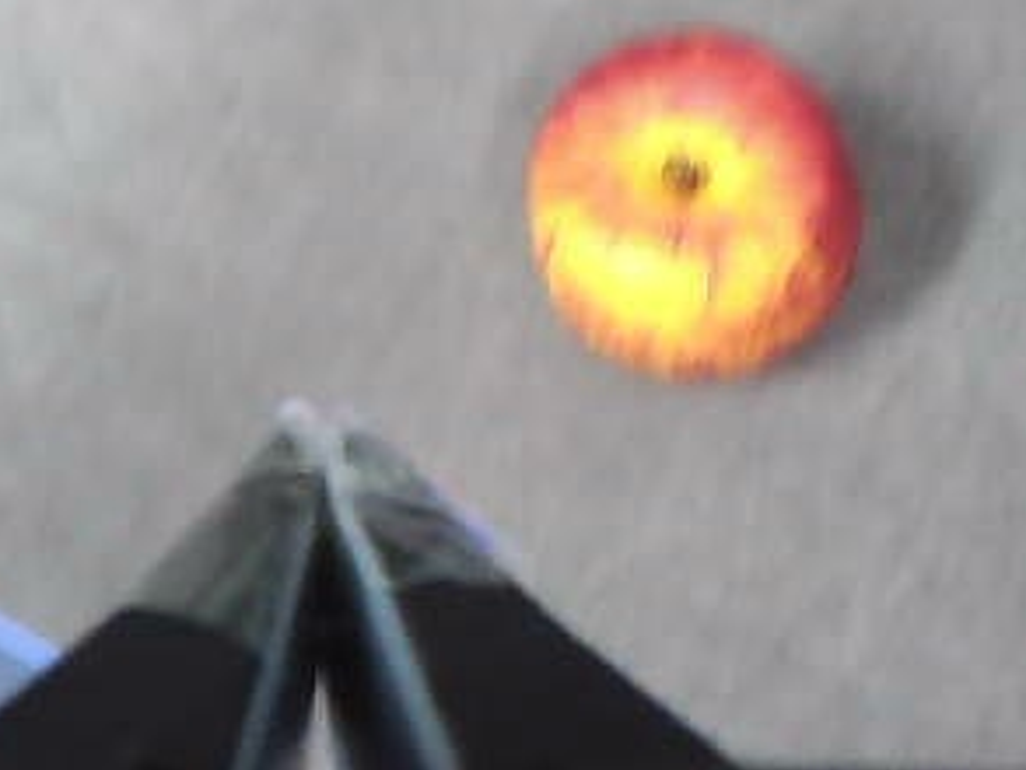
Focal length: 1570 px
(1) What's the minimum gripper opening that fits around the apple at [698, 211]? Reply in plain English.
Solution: A gripper closing on the apple at [698, 211] needs an opening of about 66 mm.
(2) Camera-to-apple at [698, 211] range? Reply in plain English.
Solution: The distance between the camera and the apple at [698, 211] comes out to 316 mm.
